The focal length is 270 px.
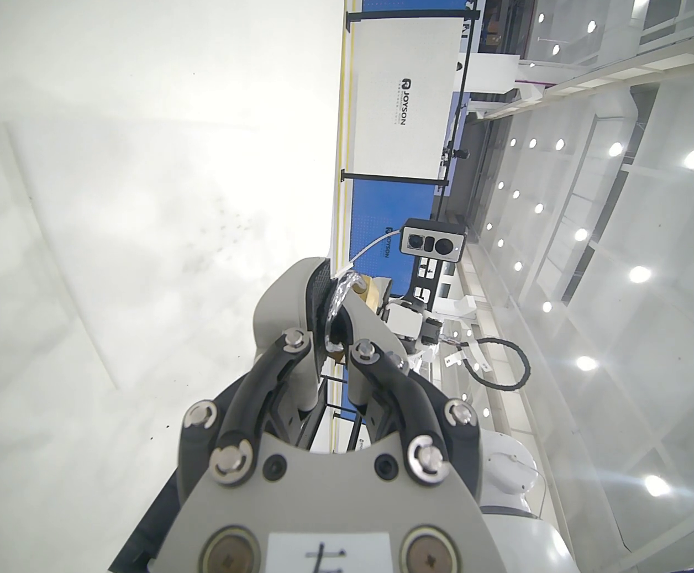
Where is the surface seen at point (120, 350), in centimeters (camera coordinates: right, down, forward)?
(-18.2, 5.2, 19.9)

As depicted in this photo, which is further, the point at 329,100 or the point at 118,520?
the point at 329,100

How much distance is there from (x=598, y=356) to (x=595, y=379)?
473 millimetres

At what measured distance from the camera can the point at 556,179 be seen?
6502 millimetres

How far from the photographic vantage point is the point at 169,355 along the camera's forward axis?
0.253 metres

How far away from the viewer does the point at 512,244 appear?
7.545 meters

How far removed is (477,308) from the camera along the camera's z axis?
7.566 m

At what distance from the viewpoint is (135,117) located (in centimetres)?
17.2

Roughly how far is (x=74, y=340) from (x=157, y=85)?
193 mm

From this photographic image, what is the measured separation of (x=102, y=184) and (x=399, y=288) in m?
3.417

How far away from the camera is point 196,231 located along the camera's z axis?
0.829 feet

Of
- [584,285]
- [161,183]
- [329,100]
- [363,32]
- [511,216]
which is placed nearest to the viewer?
[161,183]

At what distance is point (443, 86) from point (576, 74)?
630.2 cm

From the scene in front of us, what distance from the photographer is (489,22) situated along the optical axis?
5997 millimetres

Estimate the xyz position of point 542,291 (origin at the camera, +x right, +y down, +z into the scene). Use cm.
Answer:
(498.4, 13.0, 672.5)

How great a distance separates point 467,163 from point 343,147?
6471 millimetres

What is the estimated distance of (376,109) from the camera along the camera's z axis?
2.649 metres

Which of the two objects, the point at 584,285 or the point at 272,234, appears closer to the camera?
the point at 272,234

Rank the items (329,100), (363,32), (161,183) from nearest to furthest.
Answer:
1. (161,183)
2. (329,100)
3. (363,32)

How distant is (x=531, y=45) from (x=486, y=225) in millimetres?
4617

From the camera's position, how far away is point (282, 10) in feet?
1.003

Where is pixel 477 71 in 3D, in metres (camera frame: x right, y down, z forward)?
(3.329, -5.473, 6.438)

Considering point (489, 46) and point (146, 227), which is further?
point (489, 46)
